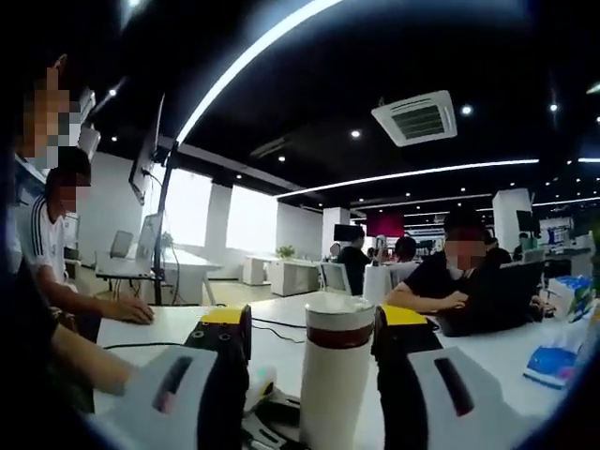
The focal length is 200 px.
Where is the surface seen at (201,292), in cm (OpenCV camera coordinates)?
(-155.1, 105.2, 233.5)

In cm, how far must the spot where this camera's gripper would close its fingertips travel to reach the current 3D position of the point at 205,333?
8.3

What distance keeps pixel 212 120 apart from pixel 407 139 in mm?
3157

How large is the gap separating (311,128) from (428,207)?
180.22 inches

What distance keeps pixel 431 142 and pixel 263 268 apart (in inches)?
179.16

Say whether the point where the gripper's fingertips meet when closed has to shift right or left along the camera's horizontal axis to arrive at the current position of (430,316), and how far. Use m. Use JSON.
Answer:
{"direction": "right", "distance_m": 0.464}

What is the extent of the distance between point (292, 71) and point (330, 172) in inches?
116.61

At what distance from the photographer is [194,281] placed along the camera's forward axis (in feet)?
7.534

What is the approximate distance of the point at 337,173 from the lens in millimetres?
4689

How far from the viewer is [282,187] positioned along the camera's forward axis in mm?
5966

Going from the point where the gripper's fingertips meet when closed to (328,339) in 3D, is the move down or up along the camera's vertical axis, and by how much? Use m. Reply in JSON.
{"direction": "down", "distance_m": 0.037}

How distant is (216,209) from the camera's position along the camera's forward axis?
4740 mm

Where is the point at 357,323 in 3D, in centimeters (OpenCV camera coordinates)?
(3.5, 8.0, 13.2)

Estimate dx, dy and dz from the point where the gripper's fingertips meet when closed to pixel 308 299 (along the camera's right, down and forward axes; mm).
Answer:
(-23, 377, 867)

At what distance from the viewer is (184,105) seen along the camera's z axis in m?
2.198

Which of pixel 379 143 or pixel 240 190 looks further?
pixel 240 190

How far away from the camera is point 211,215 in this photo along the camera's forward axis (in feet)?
15.133

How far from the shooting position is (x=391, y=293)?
0.842 meters

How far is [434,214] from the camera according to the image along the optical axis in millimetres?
5338

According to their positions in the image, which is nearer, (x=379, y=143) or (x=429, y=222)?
(x=379, y=143)

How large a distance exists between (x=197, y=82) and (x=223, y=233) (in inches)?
149.53

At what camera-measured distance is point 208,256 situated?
171.47 inches

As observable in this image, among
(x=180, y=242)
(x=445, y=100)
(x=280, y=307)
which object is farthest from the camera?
(x=180, y=242)

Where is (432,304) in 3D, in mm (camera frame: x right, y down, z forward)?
(496, 351, 642)

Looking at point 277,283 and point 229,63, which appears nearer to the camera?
point 229,63

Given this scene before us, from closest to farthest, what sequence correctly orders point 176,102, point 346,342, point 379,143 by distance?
point 346,342
point 176,102
point 379,143

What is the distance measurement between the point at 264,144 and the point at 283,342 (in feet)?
12.227
